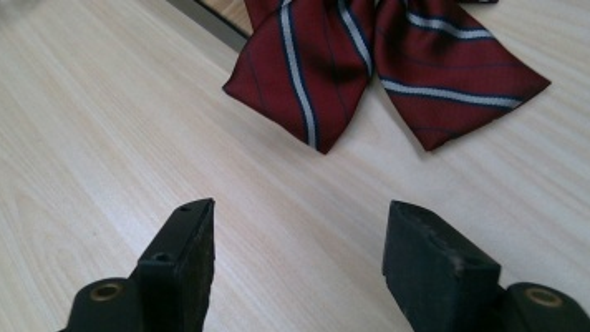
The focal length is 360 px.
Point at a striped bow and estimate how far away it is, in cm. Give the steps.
Location: (322, 42)
Endpoints: (231, 76), (542, 76)
Size in the image = 542 - 231 = 311 px
Physical size ≈ 14.4 cm
Depth = focal length × physical size / size in the image = 360 × 14.4 / 311 = 16.7 cm
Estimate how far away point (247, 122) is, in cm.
20.1
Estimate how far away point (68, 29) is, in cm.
25.3
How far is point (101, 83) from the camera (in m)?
0.234
